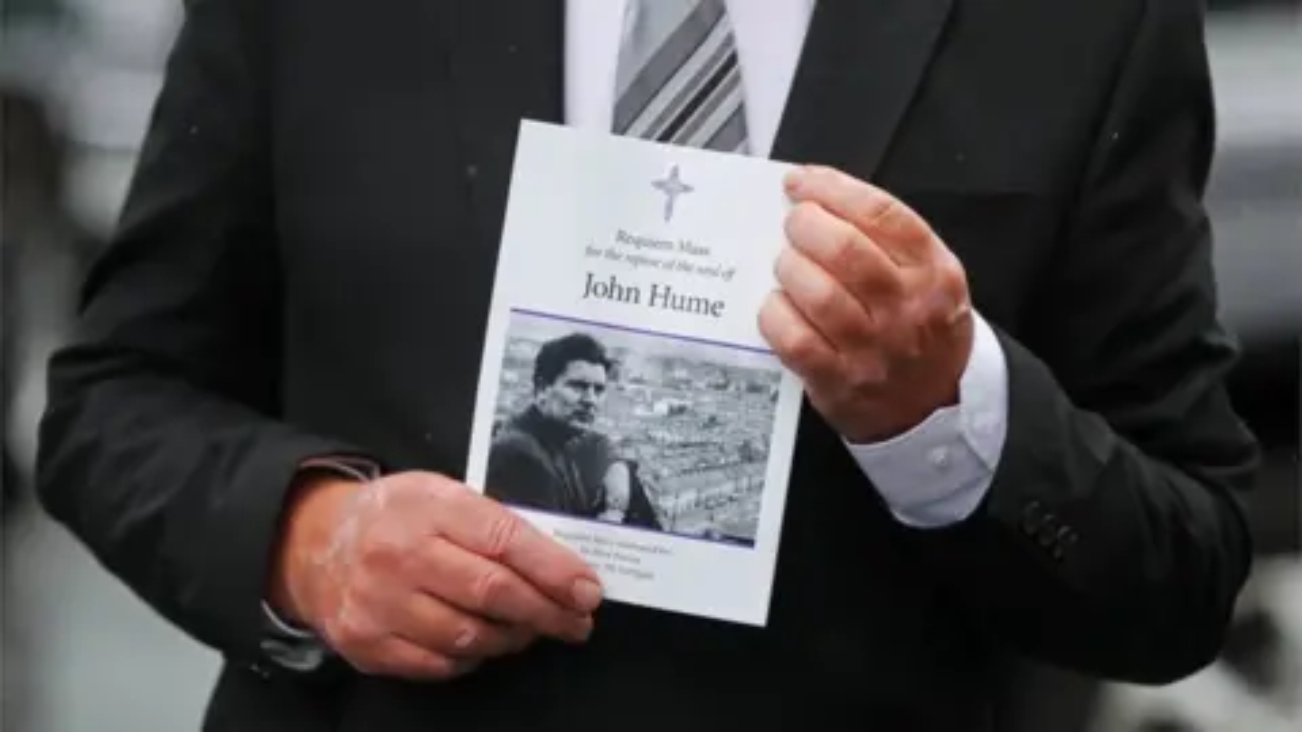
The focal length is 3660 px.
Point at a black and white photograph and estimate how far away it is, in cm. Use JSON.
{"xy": [633, 427], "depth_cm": 157.1}
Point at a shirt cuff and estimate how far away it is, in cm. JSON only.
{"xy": [948, 445], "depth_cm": 158.2}
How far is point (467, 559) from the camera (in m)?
1.55
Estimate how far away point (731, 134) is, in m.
1.63
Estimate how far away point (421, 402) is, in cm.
165.0
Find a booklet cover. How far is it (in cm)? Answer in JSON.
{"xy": [641, 367], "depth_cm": 157.1}
